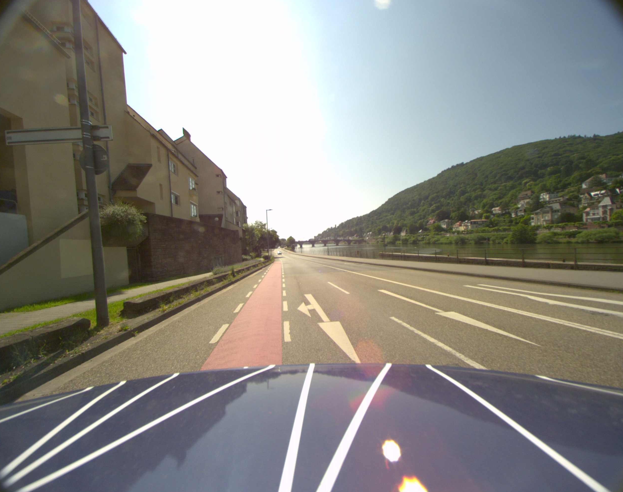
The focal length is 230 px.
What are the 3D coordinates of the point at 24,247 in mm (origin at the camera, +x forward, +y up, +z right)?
(7258, -62, -9127)

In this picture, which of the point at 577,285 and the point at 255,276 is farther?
the point at 255,276

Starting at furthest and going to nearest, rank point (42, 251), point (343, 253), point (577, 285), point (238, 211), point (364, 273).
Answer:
point (238, 211) → point (343, 253) → point (364, 273) → point (577, 285) → point (42, 251)

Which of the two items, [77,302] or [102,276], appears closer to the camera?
[77,302]

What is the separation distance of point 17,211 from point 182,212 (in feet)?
43.3

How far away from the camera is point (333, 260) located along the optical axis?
34878mm

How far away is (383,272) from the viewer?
639 inches

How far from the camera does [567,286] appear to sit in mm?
8231

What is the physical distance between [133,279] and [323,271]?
473 inches

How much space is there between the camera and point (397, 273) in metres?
15.4

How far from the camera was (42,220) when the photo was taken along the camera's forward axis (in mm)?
7886

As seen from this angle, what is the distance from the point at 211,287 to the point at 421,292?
8427mm

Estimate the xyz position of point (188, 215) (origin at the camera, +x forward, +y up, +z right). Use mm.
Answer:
(21767, 2888, -11753)

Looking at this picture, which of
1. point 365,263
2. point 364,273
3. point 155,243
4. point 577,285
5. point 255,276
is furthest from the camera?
point 365,263

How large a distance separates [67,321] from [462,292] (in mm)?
11775

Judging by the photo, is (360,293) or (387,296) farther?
(360,293)

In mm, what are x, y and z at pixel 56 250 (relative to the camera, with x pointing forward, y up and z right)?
(7338, -157, -8209)

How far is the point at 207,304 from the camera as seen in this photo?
753 cm

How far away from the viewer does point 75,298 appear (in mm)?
7907

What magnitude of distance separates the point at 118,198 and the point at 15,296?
29.2 feet

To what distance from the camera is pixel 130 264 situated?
11.1 metres

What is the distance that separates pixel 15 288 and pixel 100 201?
27.8 feet

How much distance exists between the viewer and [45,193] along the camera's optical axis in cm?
806
